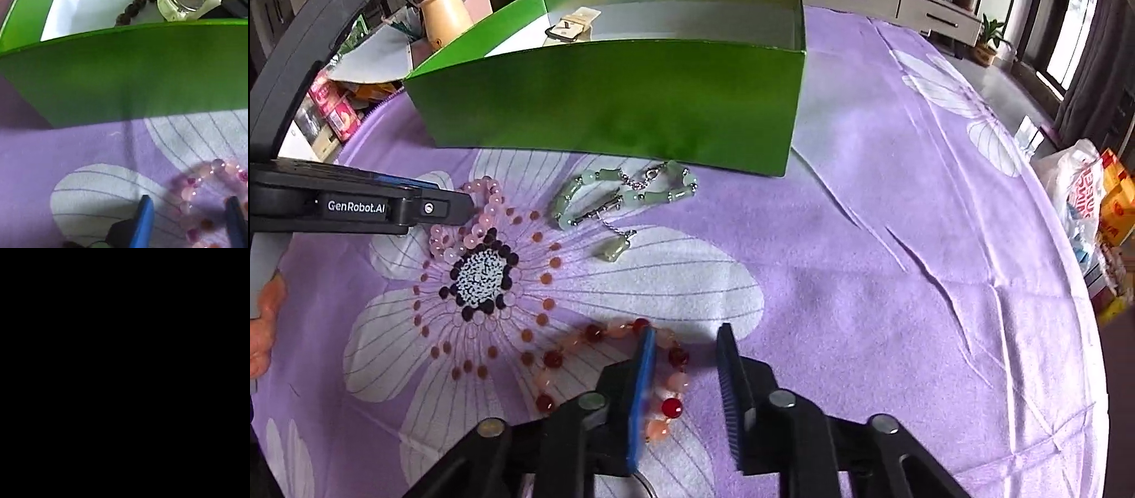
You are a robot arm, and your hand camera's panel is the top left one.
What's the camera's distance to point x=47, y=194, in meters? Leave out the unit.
0.141
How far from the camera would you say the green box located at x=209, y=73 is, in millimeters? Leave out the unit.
107
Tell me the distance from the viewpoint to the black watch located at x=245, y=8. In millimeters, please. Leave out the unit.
106
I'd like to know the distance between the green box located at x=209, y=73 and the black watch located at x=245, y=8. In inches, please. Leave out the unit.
1.7
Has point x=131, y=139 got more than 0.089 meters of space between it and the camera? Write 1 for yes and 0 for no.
1
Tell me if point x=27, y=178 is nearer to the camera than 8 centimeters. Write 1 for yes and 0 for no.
0
